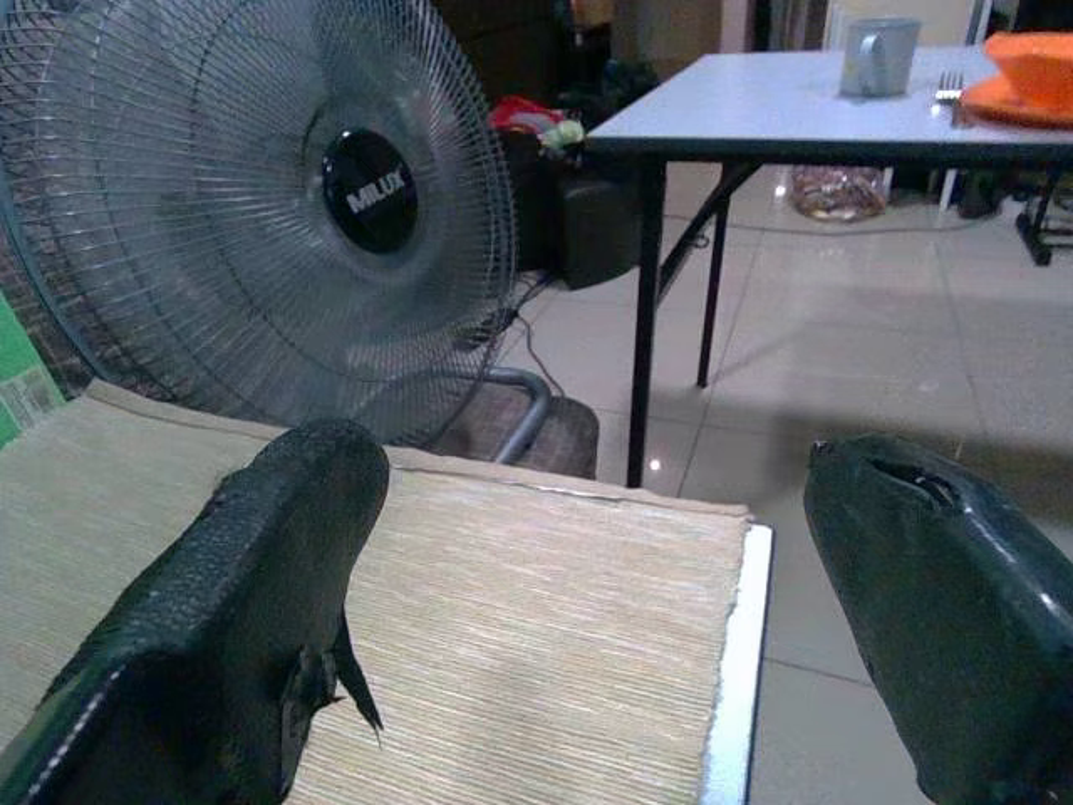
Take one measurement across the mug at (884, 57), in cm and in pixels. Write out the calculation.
Physical size ≈ 7.3 cm
Edges: (845, 52), (911, 61)
Size in the image = sqrt((911 - 845)^2 + (61 - 52)^2) = 67 px
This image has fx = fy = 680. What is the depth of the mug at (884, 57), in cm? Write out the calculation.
Depth = focal length * physical size / size in the image = 680 * 7.3 / 67 = 74.1 cm
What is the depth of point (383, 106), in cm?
51.5
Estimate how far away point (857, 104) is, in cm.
75.2
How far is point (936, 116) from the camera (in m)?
0.688
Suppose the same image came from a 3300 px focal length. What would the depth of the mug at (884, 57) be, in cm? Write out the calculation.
Depth = focal length * physical size / size in the image = 3300 * 7.3 / 67 = 359.6 cm
